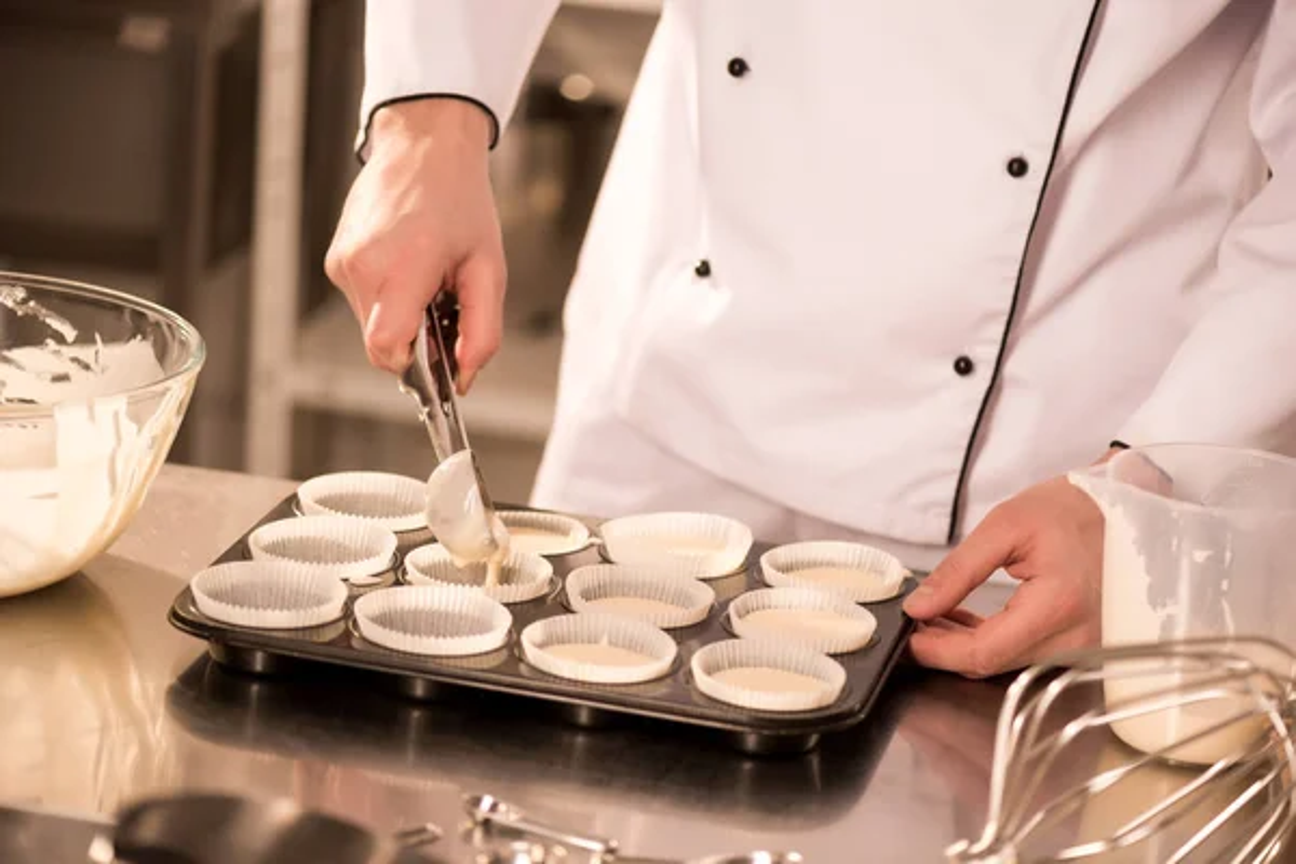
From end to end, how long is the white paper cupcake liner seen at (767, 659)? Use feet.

0.2 ft

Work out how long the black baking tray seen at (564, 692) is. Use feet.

1.1 ft

